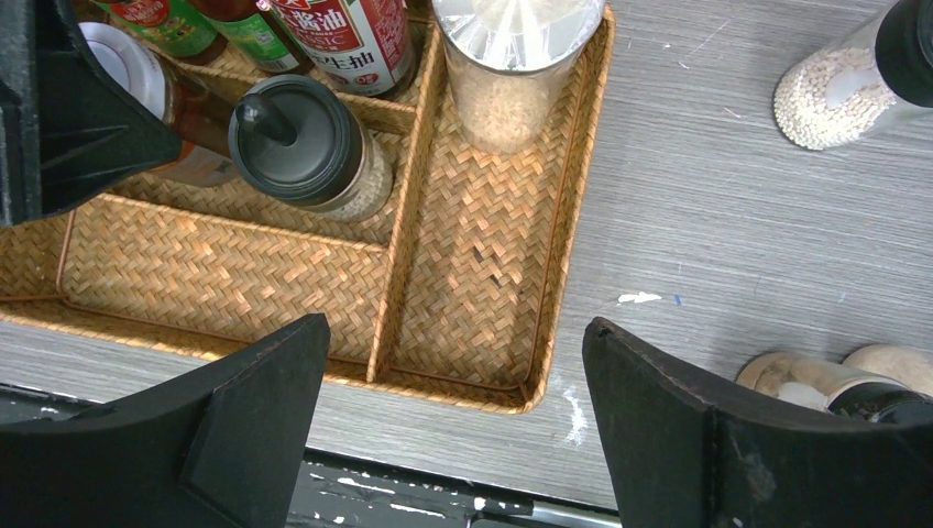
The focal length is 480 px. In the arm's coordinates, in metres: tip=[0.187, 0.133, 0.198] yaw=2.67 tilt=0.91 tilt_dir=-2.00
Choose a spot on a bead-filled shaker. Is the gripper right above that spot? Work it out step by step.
Bead-filled shaker: at (842, 94)
Spot straight below the gripper: (469, 304)
Offset right in the picture ≈ 0.223 m
Offset up in the picture ≈ 0.127 m
Picture right, in the arm's axes = (cos(yaw), sin(yaw)) = (cos(2.67), sin(2.67)) = (-0.891, 0.454)
Picture up, in the arm's axes = (-sin(yaw), cos(yaw)) = (-0.454, -0.891)
Move = offset right × picture right + offset up × picture up = 0.223 × (-0.891, 0.454) + 0.127 × (-0.454, -0.891) = (-0.256, -0.012) m
Goal = tip + move = (0.187, 0.133) + (-0.256, -0.012) = (-0.069, 0.121) m
Length of the move = √((-0.256)² + (-0.012)²) = 0.256 m
Lined up (within 0.02 m)? 0.256 ≥ 0.02, so no
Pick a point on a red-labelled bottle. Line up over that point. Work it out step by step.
Red-labelled bottle: at (346, 40)
Spot straight below the gripper: (469, 304)
Offset right in the picture ≈ -0.058 m
Offset up in the picture ≈ 0.136 m
Picture right, in the arm's axes = (cos(yaw), sin(yaw)) = (cos(2.67), sin(2.67)) = (-0.891, 0.454)
Picture up, in the arm's axes = (-sin(yaw), cos(yaw)) = (-0.454, -0.891)
Move = offset right × picture right + offset up × picture up = -0.058 × (-0.891, 0.454) + 0.136 × (-0.454, -0.891) = (-0.010, -0.148) m
Goal = tip + move = (0.187, 0.133) + (-0.010, -0.148) = (0.177, -0.015) m
Length of the move = √((-0.010)² + (-0.148)²) = 0.148 m
Already lined up (within 0.02 m)? 0.148 ≥ 0.02, so no
